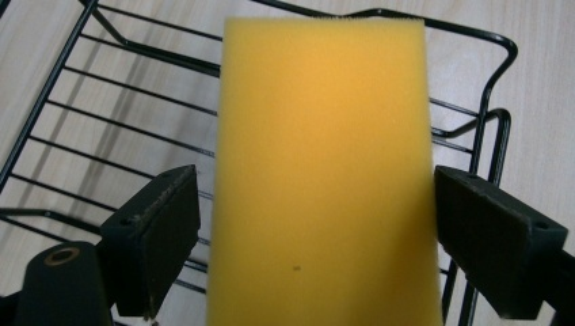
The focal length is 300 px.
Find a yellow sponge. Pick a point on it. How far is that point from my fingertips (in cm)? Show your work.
Where the fingertips would meet: pixel (312, 182), depth ≈ 11.4 cm
Yellow sponge: pixel (324, 258), depth ≈ 8.8 cm
Forward = object depth − fingertip depth = 8.8 − 11.4 = -2.6 cm
Right of the fingertips ≈ 0.1 cm
Down from the fingertips ≈ 2.1 cm
Total distance = √(forward² + right² + down²) = √((-2.6)² + 0.1² + 2.1²) = 3.3 cm
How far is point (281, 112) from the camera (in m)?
0.095
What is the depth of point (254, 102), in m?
0.096
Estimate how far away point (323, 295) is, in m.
0.086
